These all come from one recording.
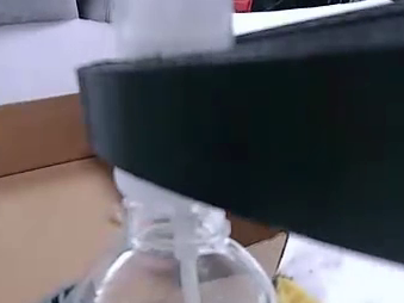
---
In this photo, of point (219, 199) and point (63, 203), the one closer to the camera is point (219, 199).
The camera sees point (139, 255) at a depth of 9.6 cm.
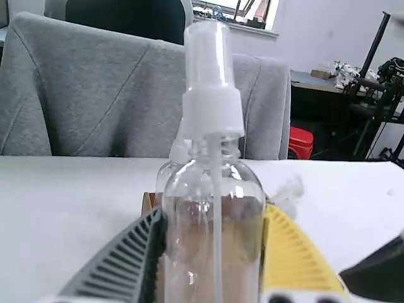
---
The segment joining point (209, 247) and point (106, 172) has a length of 36.3 cm.
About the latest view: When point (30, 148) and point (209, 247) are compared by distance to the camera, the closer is point (209, 247).
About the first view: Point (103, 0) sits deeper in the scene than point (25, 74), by 8.4 cm.
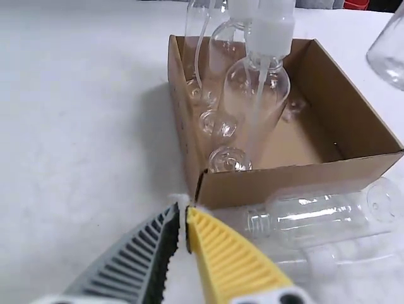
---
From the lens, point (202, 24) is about 23.8 cm away.
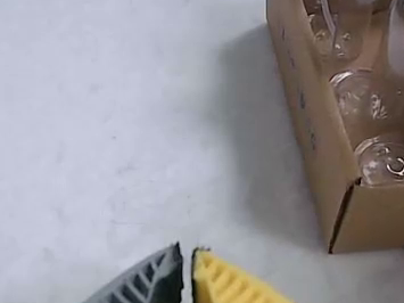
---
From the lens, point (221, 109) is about 25.4 cm away.
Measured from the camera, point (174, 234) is 21.2 cm away.
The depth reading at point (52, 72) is 27.2 cm.
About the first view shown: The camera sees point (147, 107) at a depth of 7.0 cm.
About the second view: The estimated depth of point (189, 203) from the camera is 10.2 cm.
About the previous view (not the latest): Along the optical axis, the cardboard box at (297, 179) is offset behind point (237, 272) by 11.9 cm.
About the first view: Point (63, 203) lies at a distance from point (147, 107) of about 25.5 cm.
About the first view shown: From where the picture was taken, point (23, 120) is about 30.7 cm away.
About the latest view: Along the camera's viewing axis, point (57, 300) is 19.7 cm out.
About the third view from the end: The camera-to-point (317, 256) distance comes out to 8.6 cm.
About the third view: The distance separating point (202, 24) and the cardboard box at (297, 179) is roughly 14.7 cm.
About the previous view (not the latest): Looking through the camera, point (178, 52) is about 27.2 cm away.
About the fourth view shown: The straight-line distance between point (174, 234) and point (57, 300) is 5.1 cm.
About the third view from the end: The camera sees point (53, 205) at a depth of 34.9 cm.
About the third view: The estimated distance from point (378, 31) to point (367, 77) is 14.0 cm.
